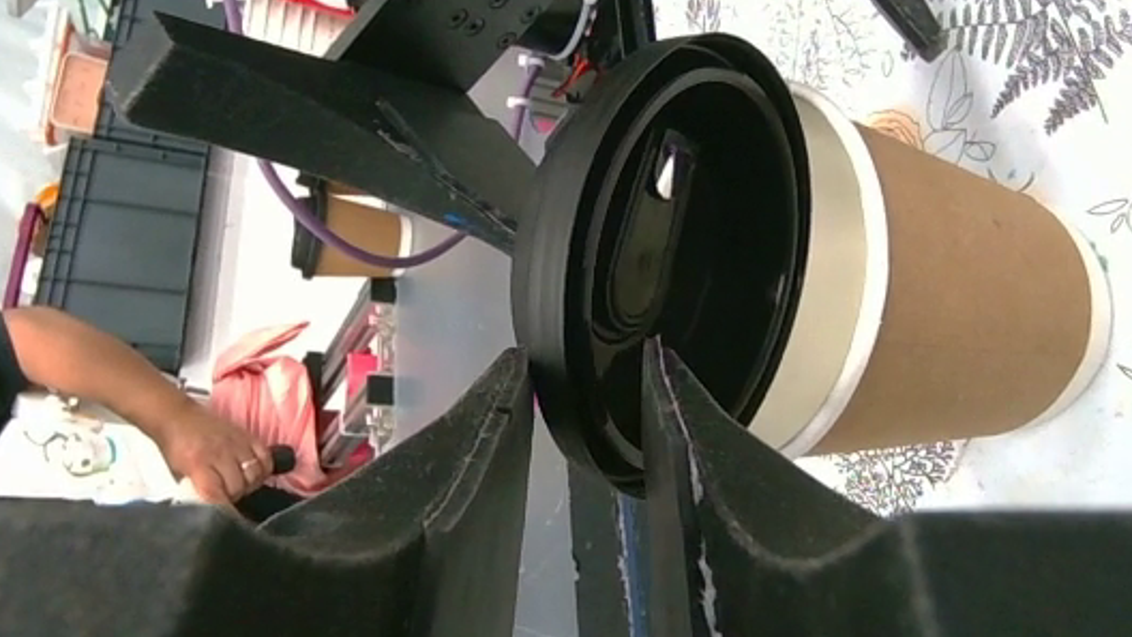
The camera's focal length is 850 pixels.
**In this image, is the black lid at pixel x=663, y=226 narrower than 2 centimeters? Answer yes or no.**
no

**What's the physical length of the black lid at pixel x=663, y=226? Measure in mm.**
roughly 81 millimeters

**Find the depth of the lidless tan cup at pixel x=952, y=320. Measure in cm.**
roughly 16.5 centimeters

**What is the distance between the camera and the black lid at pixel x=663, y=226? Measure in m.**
roughly 0.162 meters

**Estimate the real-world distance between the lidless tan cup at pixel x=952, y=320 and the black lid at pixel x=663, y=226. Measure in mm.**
roughly 60 millimeters

